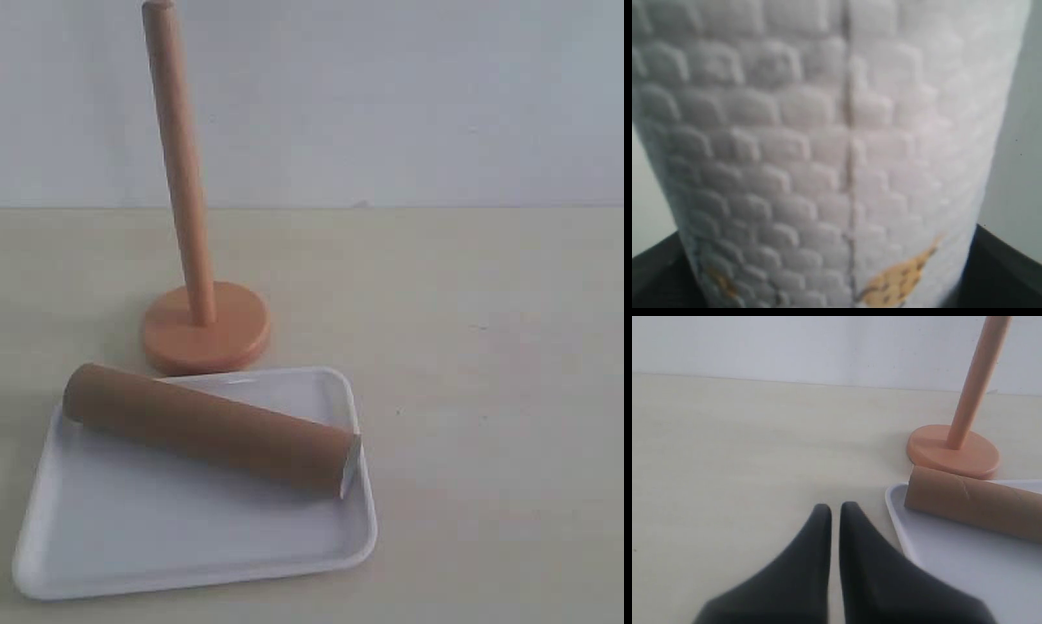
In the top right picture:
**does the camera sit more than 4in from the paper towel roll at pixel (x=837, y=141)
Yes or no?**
No

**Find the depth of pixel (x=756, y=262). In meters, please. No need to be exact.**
0.06m

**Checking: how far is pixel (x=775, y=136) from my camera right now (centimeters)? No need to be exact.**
5cm

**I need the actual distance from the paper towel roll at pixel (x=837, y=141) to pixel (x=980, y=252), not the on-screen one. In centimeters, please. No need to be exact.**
5cm

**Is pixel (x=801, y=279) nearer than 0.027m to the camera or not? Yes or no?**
No

